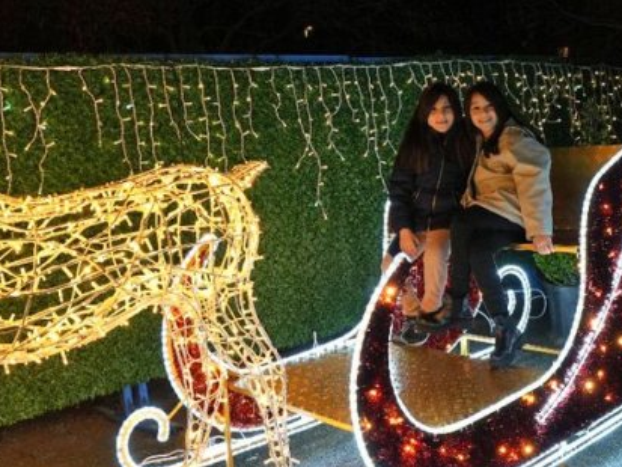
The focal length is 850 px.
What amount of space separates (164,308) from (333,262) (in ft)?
8.25

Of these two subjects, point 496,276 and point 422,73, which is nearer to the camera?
point 496,276

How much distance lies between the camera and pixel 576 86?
8360mm

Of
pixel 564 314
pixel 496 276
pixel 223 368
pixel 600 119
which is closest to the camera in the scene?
pixel 223 368

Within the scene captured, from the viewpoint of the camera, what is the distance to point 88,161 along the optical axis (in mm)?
4760

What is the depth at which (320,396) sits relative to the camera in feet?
12.2

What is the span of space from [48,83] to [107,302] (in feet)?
6.47

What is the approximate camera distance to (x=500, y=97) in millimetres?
4773

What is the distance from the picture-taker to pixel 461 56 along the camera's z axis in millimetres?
7086

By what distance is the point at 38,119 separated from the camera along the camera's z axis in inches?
179

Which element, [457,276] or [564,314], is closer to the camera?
[457,276]

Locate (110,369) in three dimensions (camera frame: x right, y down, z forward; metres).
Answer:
(-1.17, 0.79, 4.98)

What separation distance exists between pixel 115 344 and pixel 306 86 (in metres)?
2.14

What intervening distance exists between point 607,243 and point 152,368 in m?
2.72

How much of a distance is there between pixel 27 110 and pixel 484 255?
8.49 ft

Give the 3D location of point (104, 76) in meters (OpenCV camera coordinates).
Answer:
(-1.18, -0.90, 4.78)

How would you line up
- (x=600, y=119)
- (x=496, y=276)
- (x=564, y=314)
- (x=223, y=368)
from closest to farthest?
(x=223, y=368) < (x=496, y=276) < (x=564, y=314) < (x=600, y=119)

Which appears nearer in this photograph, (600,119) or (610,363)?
(610,363)

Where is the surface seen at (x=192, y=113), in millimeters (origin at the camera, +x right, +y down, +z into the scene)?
(-725, -729, 5130)

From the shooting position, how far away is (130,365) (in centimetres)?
506

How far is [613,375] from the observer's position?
4082 mm

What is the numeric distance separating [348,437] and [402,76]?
2.85m

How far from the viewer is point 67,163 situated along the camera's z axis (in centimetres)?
468
